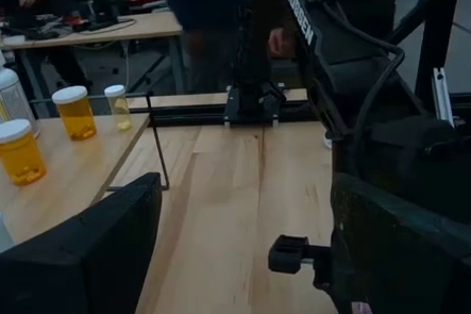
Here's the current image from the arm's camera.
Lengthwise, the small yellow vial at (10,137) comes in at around 7 cm.
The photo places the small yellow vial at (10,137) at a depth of 37 cm.
